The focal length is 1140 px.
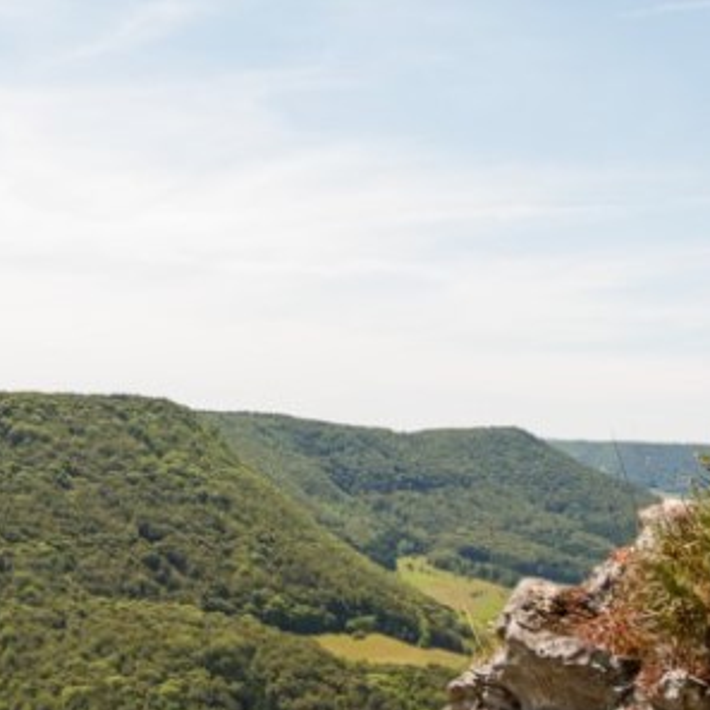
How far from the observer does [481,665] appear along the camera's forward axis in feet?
18.1

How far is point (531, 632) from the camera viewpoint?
5.20m

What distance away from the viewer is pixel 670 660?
4595 millimetres

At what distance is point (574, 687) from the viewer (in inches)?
192

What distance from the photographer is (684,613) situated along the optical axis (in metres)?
4.62

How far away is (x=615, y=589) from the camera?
5355 millimetres

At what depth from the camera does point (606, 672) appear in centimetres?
476
